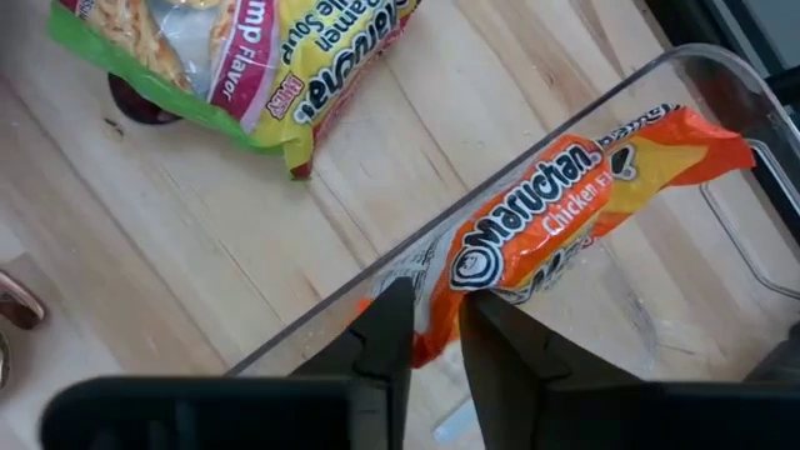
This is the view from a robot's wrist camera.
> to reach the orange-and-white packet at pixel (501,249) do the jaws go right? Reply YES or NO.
YES
